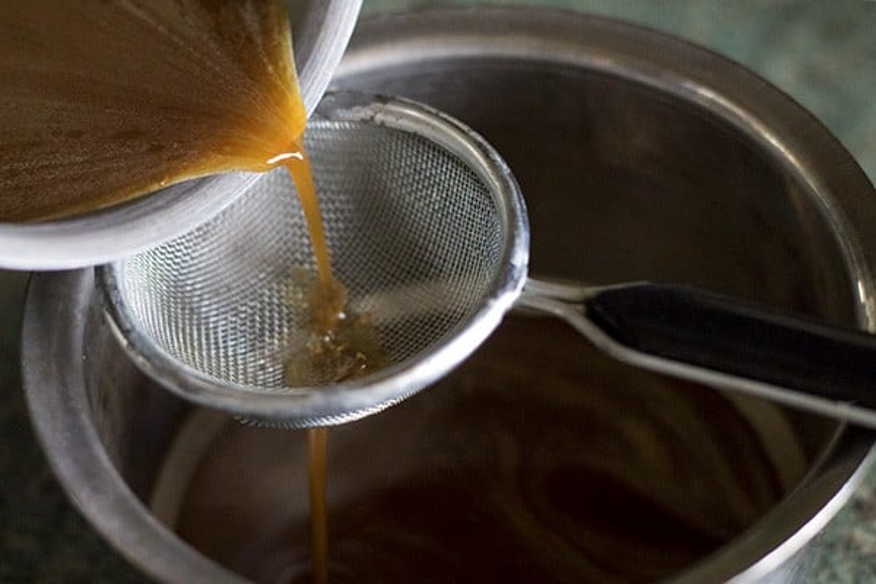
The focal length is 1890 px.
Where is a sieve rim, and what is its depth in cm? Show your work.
Position in the image: (390, 375)
Opposite edges: (194, 402), (516, 183)
Size in pixels = √((516 − 194)² + (402 − 183)²) = 389 px
Actual size ≈ 8.2 cm
Depth = focal length × actual size ÷ size in pixels = 1890 × 8.2 ÷ 389 = 39.8 cm
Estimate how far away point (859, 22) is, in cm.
54.7
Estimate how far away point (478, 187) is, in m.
0.441
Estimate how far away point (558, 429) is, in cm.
49.7
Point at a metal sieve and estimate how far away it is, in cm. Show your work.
Position in the image: (381, 250)
Opposite edges: (133, 358), (516, 186)
Size in pixels = √((516 − 133)² + (358 − 186)²) = 420 px
Actual size ≈ 10.0 cm
Depth = focal length × actual size ÷ size in pixels = 1890 × 10.0 ÷ 420 = 45.0 cm
